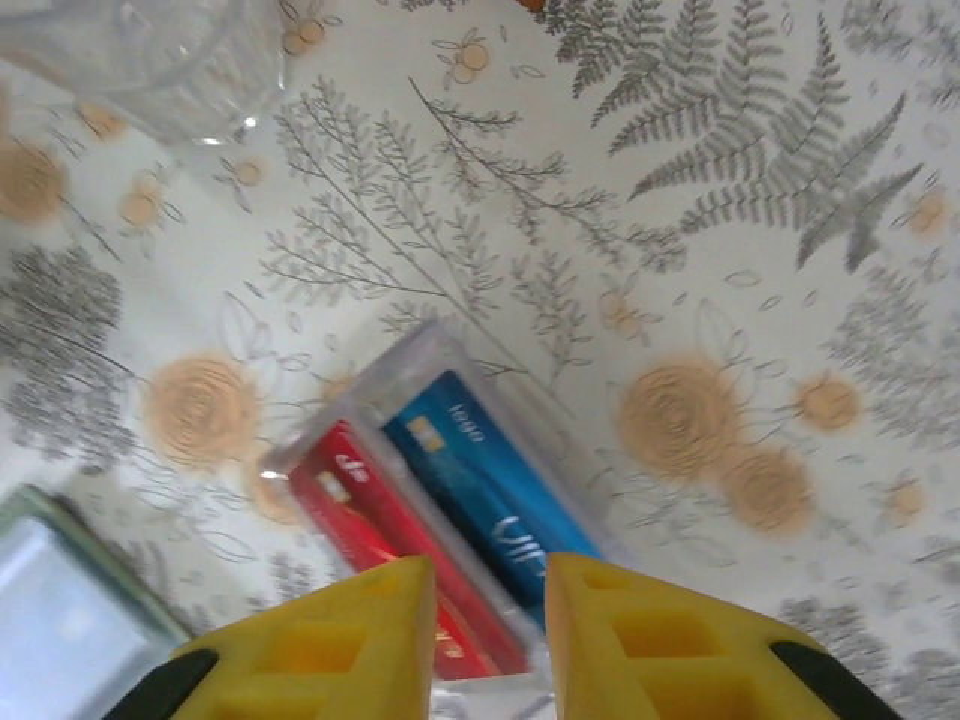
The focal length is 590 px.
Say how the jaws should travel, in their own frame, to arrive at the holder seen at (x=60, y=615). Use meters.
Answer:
0.145 m left, 0.091 m down and 0.074 m forward
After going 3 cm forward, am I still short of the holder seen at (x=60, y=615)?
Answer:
yes
